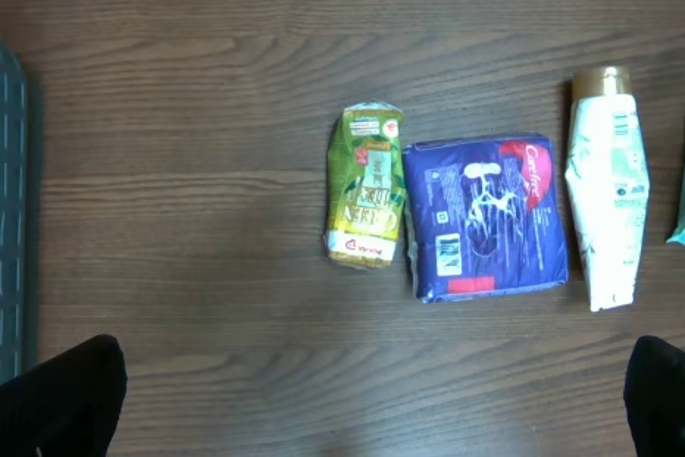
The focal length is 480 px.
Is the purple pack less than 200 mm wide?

yep

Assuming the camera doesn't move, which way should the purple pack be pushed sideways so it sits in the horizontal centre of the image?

left

